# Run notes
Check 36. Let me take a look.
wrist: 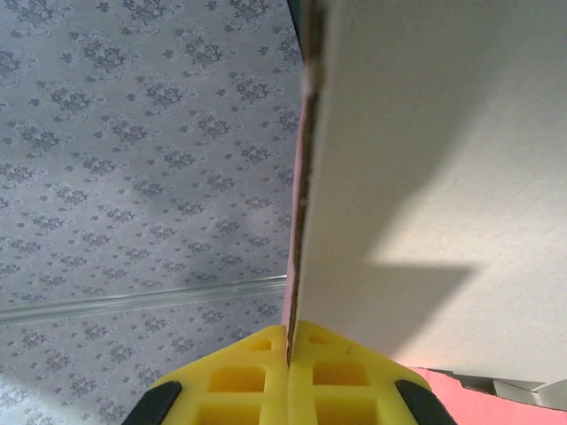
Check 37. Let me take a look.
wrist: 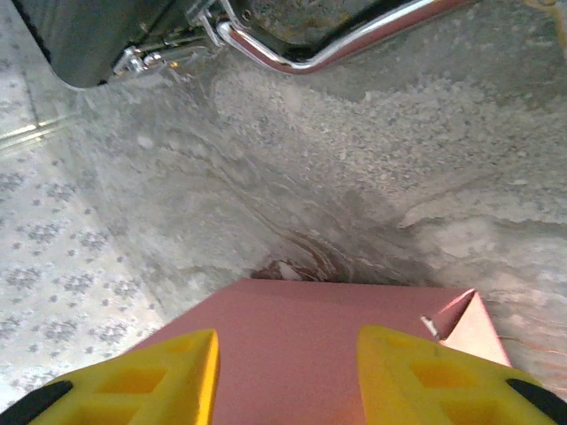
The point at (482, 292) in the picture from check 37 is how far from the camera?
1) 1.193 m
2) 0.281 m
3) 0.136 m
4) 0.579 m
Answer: 3
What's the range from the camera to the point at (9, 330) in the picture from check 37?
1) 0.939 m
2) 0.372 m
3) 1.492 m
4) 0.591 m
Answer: 4
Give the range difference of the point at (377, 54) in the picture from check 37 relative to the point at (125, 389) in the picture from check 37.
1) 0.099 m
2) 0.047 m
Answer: 2
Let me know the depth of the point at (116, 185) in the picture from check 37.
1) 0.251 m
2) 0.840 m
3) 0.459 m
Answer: 3
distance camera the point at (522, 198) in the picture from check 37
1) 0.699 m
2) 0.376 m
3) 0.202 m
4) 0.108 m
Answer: 4
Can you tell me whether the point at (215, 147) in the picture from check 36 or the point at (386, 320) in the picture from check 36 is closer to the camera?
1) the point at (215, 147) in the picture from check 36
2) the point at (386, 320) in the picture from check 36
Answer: 2
